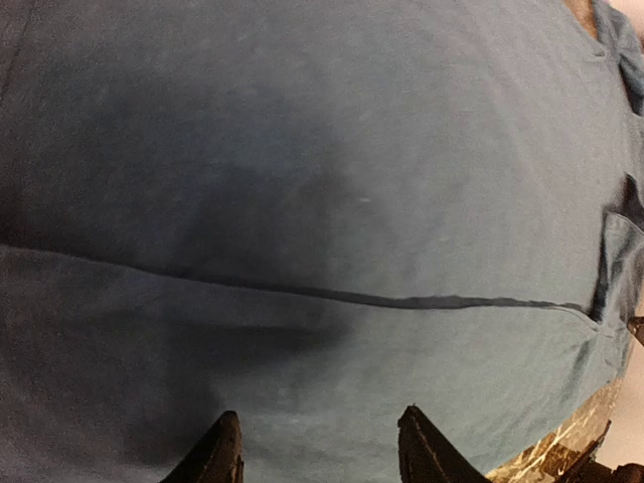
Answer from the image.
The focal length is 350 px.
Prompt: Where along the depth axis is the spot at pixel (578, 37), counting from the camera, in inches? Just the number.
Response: 8

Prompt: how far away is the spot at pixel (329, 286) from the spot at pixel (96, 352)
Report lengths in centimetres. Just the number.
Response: 8

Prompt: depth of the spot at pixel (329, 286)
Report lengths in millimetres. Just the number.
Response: 116

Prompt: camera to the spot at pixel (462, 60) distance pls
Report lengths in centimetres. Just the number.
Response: 13

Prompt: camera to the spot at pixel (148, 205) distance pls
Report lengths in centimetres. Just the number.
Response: 9

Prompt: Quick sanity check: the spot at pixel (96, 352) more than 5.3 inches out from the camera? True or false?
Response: false

